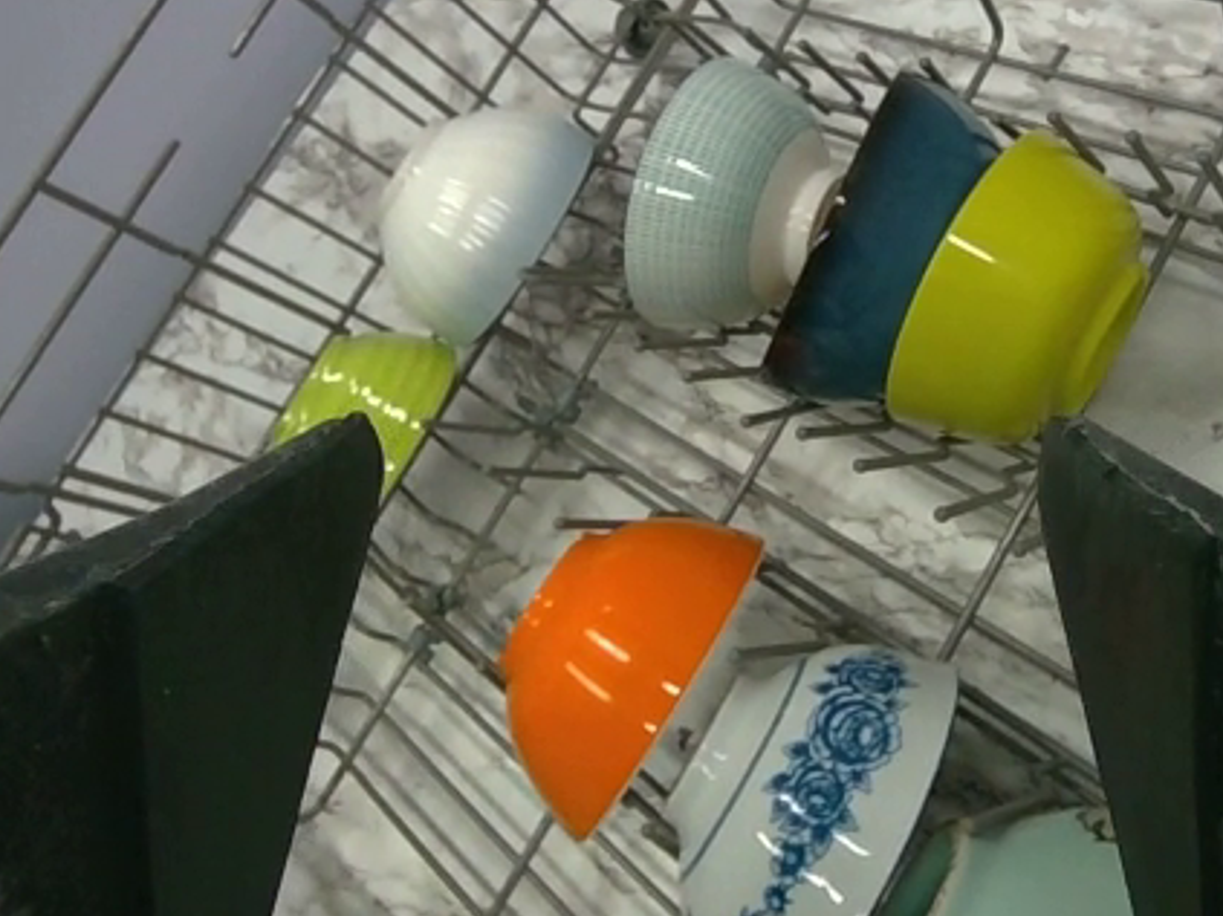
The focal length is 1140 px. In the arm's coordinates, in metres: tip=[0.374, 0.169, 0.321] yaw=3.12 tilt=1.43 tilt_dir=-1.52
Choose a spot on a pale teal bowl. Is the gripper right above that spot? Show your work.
Pale teal bowl: pixel (732, 177)
Going straight down, the gripper lands at: (1148, 759)
Error right in the picture ≈ -0.088 m
Error up in the picture ≈ 0.189 m
Picture right, in the arm's axes = (cos(yaw), sin(yaw)) = (cos(3.12), sin(3.12)) = (-1.000, 0.022)
Picture up, in the arm's axes = (-sin(yaw), cos(yaw)) = (-0.022, -1.000)
Move = error right × picture right + error up × picture up = -0.088 × (-1.000, 0.022) + 0.189 × (-0.022, -1.000) = (0.084, -0.191) m
Goal = tip + move = (0.374, 0.169) + (0.084, -0.191) = (0.458, -0.022) m
Distance to move = √(0.084² + (-0.191)²) = 0.209 m
Lined up (within 0.02 m)? 0.209 ≥ 0.02, so no
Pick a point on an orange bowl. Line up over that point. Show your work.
Orange bowl: pixel (617, 631)
Going straight down, the gripper lands at: (1148, 759)
Error right in the picture ≈ -0.134 m
Error up in the picture ≈ 0.032 m
Picture right, in the arm's axes = (cos(yaw), sin(yaw)) = (cos(3.12), sin(3.12)) = (-1.000, 0.022)
Picture up, in the arm's axes = (-sin(yaw), cos(yaw)) = (-0.022, -1.000)
Move = error right × picture right + error up × picture up = -0.134 × (-1.000, 0.022) + 0.032 × (-0.022, -1.000) = (0.133, -0.035) m
Goal = tip + move = (0.374, 0.169) + (0.133, -0.035) = (0.507, 0.134) m
Distance to move = √(0.133² + (-0.035)²) = 0.138 m
Lined up before the move (within 0.02 m)? 0.138 ≥ 0.02, so no
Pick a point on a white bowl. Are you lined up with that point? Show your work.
White bowl: pixel (799, 798)
Going straight down, the gripper lands at: (1148, 759)
Error right in the picture ≈ -0.070 m
Error up in the picture ≈ -0.022 m
Picture right, in the arm's axes = (cos(yaw), sin(yaw)) = (cos(3.12), sin(3.12)) = (-1.000, 0.022)
Picture up, in the arm's axes = (-sin(yaw), cos(yaw)) = (-0.022, -1.000)
Move = error right × picture right + error up × picture up = -0.070 × (-1.000, 0.022) + (-0.022) × (-0.022, -1.000) = (0.070, 0.020) m
Goal = tip + move = (0.374, 0.169) + (0.070, 0.020) = (0.444, 0.189) m
Distance to move = √(0.070² + 0.020²) = 0.073 m
Lined up (within 0.02 m)? 0.073 ≥ 0.02, so no
